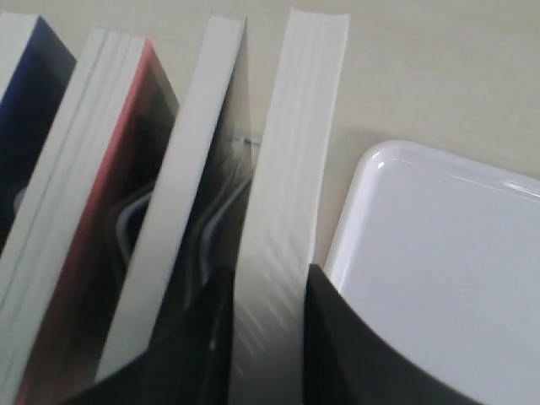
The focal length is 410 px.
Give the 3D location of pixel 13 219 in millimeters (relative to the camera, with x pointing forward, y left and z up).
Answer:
(139, 84, -11)

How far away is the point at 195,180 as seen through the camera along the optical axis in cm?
11.2

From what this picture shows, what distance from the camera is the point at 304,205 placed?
0.339 feet

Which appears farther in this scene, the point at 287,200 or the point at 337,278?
the point at 337,278

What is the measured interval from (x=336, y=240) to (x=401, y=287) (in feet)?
0.184

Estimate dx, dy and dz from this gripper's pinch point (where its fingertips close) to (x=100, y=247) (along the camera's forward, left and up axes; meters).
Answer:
(0.006, 0.050, 0.013)

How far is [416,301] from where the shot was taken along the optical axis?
295mm

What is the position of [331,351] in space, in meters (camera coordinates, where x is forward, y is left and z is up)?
(0.073, -0.011, -0.029)

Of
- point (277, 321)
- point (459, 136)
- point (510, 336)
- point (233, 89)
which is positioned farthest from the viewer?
point (459, 136)

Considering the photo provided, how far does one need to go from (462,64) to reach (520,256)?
0.158 m

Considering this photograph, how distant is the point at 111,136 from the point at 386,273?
0.779ft

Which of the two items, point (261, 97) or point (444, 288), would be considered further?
point (261, 97)

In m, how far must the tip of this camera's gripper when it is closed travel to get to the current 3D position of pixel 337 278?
0.189

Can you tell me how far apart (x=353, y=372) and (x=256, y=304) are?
33 mm

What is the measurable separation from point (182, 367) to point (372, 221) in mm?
258

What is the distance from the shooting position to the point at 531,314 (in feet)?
0.947

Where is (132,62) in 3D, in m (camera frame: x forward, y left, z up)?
(0.123, 0.040, 0.036)

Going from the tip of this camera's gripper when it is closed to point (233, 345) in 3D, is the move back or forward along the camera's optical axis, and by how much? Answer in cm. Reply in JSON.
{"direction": "back", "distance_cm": 4.4}

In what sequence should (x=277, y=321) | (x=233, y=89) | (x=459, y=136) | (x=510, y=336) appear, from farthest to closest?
(x=459, y=136) > (x=510, y=336) > (x=233, y=89) > (x=277, y=321)

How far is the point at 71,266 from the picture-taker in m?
0.112

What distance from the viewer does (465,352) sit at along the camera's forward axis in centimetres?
28.6

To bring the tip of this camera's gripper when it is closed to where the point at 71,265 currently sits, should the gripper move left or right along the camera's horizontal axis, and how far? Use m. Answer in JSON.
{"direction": "left", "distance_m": 0.052}

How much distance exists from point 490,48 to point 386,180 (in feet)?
0.478

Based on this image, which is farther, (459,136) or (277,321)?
(459,136)

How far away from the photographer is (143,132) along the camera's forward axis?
13.7 centimetres

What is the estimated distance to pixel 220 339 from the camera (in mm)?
81

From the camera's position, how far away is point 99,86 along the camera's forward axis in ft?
0.395
